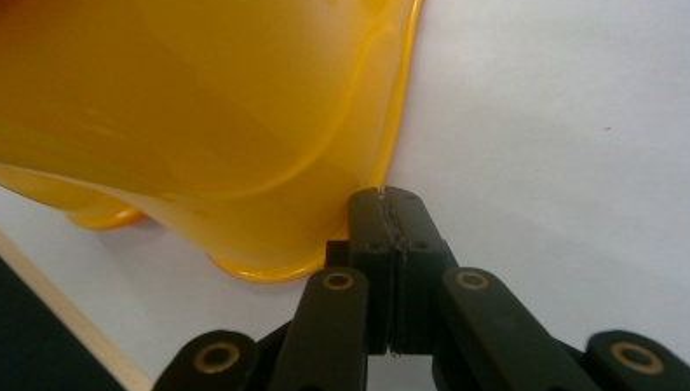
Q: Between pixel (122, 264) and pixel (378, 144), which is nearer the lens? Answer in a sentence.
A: Pixel (378, 144) is the nearer one.
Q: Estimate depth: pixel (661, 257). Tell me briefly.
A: 4 in from the camera.
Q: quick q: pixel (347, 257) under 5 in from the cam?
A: Yes
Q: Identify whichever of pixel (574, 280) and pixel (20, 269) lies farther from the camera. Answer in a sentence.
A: Pixel (20, 269) lies farther out.
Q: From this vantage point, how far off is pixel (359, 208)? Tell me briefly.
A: 4 in from the camera.
